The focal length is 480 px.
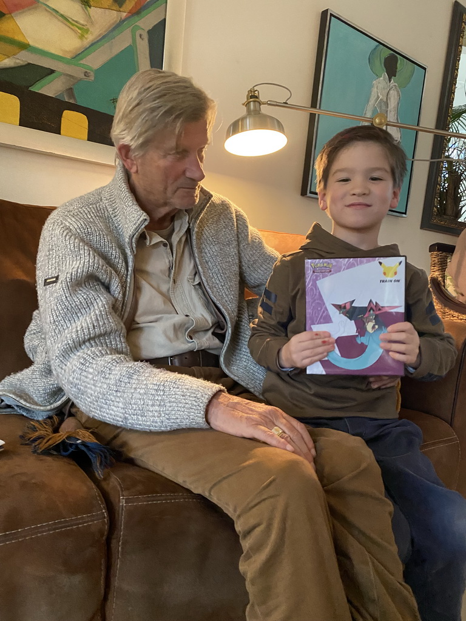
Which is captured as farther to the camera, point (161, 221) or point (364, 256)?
point (161, 221)

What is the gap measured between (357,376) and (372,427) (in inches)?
4.5

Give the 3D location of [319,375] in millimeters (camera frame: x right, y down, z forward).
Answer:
(191, 144, 1061)

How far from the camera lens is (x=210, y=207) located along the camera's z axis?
4.44 ft

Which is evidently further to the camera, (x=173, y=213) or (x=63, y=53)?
(x=63, y=53)

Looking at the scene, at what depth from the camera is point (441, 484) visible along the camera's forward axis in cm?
97

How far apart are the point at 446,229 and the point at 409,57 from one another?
3.15 feet

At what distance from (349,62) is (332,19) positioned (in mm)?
201

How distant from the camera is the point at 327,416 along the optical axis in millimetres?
1031

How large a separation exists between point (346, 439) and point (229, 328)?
1.44ft

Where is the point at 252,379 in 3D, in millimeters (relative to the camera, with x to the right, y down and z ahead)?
(51, 179, 1245)

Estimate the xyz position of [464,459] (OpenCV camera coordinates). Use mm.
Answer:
(634, 410, 1314)

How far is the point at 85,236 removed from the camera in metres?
1.06

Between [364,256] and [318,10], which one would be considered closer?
[364,256]

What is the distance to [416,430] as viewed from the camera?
105 cm

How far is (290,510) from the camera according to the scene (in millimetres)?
686

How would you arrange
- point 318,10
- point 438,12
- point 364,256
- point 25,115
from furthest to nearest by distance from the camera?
1. point 438,12
2. point 318,10
3. point 25,115
4. point 364,256

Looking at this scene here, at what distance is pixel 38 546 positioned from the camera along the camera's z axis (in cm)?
70

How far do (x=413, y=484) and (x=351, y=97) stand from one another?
1978 millimetres

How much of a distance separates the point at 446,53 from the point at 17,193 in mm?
2441

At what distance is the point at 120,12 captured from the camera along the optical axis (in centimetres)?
170

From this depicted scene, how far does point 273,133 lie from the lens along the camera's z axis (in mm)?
1729

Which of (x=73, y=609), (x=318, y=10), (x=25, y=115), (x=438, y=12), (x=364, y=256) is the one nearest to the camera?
(x=73, y=609)
